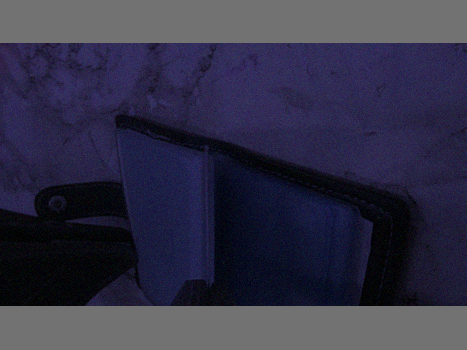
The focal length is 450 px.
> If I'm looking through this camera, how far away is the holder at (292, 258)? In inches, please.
roughly 6.3 inches
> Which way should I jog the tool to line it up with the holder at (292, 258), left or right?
right
